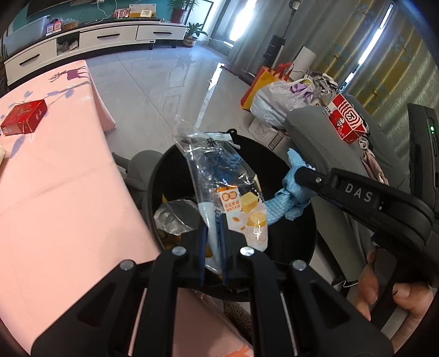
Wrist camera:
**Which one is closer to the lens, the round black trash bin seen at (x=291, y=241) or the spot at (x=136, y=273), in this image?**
the spot at (x=136, y=273)

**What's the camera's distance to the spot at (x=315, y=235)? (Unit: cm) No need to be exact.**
19 centimeters

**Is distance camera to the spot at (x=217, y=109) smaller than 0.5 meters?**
no

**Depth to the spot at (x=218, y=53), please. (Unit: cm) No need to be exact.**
201 centimeters

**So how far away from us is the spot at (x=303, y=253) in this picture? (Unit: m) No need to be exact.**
0.19 meters

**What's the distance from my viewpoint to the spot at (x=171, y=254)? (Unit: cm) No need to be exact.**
8 centimeters

